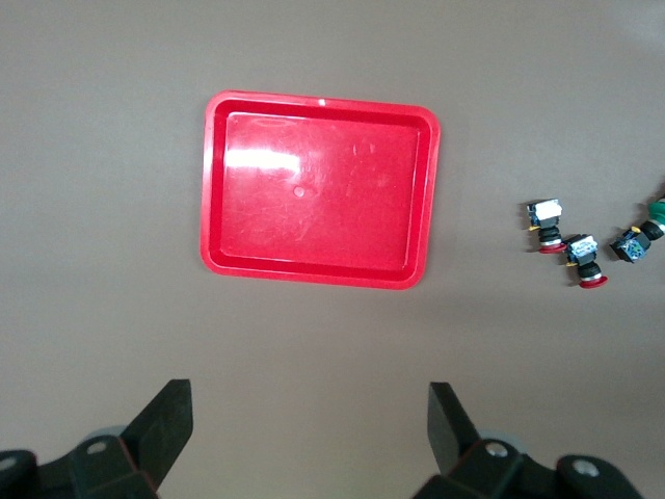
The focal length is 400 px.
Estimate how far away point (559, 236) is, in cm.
59.4
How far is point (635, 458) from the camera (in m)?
0.674
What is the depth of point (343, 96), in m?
0.586
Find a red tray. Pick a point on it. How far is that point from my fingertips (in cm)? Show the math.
Where the fingertips would meet: pixel (310, 406), depth ~ 16.4 cm
Red tray: pixel (317, 187), depth ~ 60.5 cm
Forward = object depth - fingertip depth = 60.5 - 16.4 = 44.1 cm
Right of the fingertips ~ -1.7 cm
Down from the fingertips ~ -16.2 cm
Straight-line distance = sqrt(forward**2 + right**2 + down**2) = sqrt(44.1**2 + (-1.7)**2 + (-16.2)**2) = 47.0 cm
